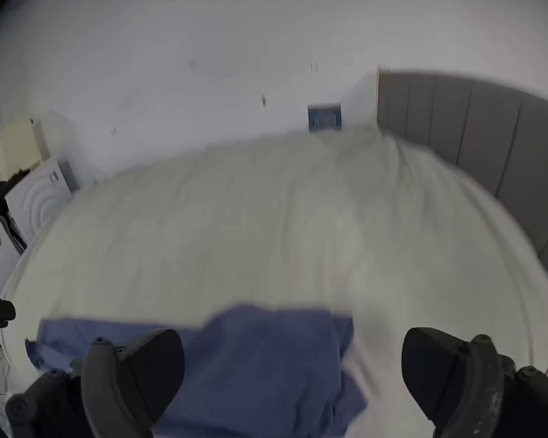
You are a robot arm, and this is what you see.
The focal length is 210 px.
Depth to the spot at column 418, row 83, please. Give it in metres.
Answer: 0.49 metres
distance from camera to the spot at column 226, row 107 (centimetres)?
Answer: 100 centimetres
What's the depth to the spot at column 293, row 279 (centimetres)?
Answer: 30 centimetres
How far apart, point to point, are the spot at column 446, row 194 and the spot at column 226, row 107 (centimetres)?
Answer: 105 centimetres
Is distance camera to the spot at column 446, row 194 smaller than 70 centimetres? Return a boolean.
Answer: true
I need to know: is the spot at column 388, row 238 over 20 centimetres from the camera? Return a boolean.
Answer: true
